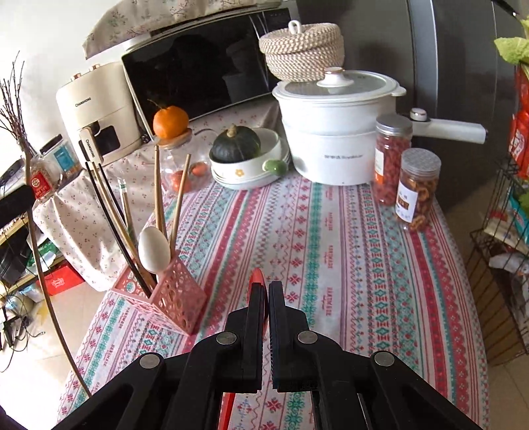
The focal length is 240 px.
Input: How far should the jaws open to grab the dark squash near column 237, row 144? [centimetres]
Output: 9.7 centimeters
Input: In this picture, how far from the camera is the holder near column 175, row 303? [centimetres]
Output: 26.7 centimeters
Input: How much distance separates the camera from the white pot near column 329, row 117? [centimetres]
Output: 34.0 centimeters
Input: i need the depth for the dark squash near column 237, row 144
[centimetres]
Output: 45.6 centimeters
